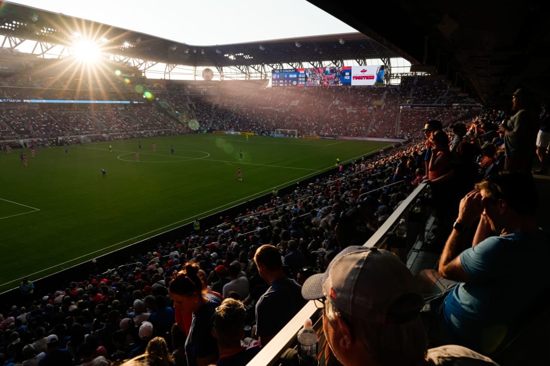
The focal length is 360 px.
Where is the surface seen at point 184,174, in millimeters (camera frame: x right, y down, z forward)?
(-8485, -806, 33406)

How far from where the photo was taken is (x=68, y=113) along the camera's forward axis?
64.7 meters

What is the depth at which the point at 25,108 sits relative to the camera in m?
60.6

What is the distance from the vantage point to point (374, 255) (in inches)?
62.8

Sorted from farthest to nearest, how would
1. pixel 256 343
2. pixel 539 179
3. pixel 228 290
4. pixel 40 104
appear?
1. pixel 40 104
2. pixel 539 179
3. pixel 228 290
4. pixel 256 343

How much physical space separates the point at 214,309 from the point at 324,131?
6861cm

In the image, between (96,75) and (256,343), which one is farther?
(96,75)

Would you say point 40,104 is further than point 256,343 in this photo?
Yes

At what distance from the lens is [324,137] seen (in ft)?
218

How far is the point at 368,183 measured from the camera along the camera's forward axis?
41.3 ft

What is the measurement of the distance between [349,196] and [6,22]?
6366 centimetres

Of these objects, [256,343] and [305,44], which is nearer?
[256,343]

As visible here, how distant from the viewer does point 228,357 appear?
308 cm

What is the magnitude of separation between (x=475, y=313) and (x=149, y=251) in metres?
16.0

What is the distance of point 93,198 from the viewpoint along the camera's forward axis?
25312 millimetres

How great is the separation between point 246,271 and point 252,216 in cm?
942

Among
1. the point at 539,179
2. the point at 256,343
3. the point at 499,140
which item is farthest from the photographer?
the point at 499,140

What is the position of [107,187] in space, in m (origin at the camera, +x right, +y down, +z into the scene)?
(-13.37, 0.38, 28.38)

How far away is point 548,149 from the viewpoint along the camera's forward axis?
321 inches

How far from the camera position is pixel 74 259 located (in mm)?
16172

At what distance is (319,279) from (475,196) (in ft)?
5.90

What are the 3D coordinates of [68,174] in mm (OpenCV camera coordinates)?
(-18882, -745, 32500)

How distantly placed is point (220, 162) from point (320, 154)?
13.1 m
